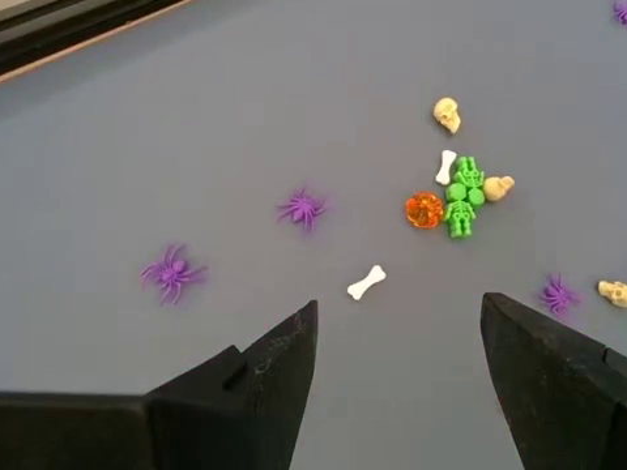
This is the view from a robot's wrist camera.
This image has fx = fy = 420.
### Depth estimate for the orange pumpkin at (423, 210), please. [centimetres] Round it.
26

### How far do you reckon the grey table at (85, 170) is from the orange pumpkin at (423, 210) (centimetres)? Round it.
20

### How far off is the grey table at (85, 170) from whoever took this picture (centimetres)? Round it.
25

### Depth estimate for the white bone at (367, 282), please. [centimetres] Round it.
25

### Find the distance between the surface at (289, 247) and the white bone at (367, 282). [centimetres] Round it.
5

